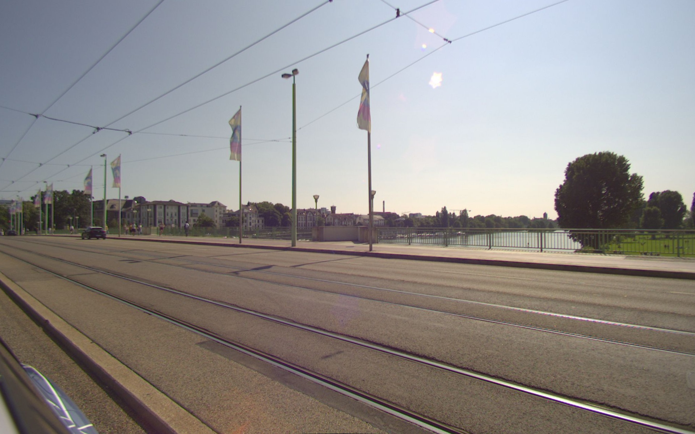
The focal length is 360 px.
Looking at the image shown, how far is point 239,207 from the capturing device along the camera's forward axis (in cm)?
2642

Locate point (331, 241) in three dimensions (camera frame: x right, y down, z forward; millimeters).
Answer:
(-794, 1869, 27029)

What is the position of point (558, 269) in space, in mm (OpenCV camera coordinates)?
(7351, 1776, 12284)

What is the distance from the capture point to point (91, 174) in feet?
171

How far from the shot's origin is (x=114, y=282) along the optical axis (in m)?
8.68

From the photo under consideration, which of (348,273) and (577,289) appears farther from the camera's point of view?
(348,273)

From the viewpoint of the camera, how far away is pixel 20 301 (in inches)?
257

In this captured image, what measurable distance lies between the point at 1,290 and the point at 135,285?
2836mm

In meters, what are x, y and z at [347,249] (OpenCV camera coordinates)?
(0.29, 1.80, 20.20)

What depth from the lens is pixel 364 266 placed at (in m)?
12.9

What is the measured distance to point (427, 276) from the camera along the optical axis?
10.2 meters

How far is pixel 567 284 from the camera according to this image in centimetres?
874

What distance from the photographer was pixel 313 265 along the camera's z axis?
43.2 ft

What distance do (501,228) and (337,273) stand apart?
39.9 ft

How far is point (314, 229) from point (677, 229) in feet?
66.5

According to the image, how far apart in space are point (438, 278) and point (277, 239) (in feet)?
73.7

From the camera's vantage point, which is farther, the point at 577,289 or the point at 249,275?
the point at 249,275

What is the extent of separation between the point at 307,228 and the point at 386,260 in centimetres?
1364

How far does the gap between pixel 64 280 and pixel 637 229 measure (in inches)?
790

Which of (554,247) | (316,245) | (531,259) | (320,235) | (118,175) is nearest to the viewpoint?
(531,259)

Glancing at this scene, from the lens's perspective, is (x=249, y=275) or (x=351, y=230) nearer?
(x=249, y=275)

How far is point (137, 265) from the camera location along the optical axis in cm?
1221

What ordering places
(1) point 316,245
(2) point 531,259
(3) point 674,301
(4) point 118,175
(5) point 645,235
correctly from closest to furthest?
(3) point 674,301 → (2) point 531,259 → (5) point 645,235 → (1) point 316,245 → (4) point 118,175
